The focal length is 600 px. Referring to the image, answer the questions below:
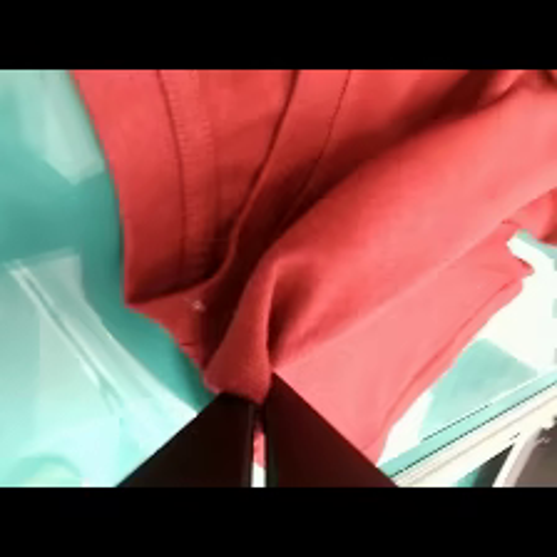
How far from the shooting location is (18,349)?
0.18 m

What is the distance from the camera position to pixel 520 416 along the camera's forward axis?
1.726 feet

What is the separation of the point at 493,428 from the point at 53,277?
43.1cm

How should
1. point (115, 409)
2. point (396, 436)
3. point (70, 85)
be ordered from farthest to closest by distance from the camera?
point (396, 436), point (115, 409), point (70, 85)

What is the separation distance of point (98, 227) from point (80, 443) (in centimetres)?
8.7

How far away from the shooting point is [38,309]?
0.583ft

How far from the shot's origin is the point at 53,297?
0.18 meters

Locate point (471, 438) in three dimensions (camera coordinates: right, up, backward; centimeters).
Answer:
(16.9, -12.1, -47.8)

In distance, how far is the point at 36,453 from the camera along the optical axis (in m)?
0.20

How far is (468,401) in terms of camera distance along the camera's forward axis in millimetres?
440

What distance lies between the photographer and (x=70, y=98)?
0.15 metres

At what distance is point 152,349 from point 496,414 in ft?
1.24

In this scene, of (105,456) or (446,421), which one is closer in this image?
(105,456)

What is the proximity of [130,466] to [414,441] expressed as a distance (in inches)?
9.35

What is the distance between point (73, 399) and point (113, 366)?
0.055 feet

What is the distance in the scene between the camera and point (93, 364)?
0.659 feet

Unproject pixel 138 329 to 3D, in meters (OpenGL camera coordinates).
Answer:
(-0.042, -0.014, -0.205)

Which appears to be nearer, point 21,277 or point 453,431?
point 21,277

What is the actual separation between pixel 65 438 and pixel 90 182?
9.6 centimetres

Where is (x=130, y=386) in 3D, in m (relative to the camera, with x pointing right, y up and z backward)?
(-0.047, -0.036, -0.217)

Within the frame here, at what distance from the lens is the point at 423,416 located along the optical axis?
0.40 metres

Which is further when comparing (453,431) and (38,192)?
(453,431)

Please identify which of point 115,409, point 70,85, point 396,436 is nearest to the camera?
point 70,85
